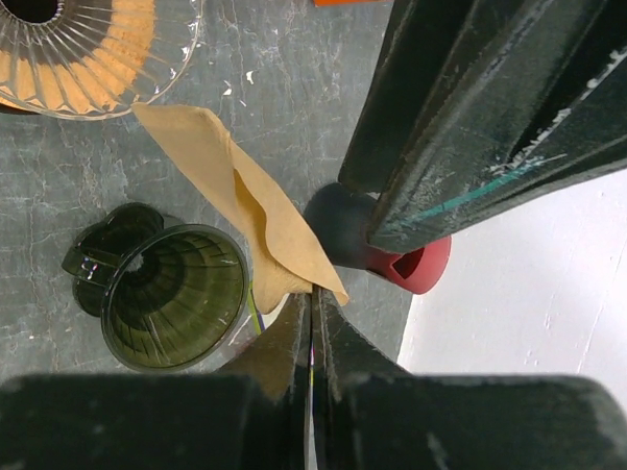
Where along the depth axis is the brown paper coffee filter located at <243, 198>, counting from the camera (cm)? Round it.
about 14 cm

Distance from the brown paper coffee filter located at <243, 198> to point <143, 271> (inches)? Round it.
about 10 in

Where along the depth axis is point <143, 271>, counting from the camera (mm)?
about 357 mm

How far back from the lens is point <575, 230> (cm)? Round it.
about 55 cm

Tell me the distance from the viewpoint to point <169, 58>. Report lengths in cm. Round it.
about 20 cm

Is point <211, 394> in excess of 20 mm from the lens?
yes

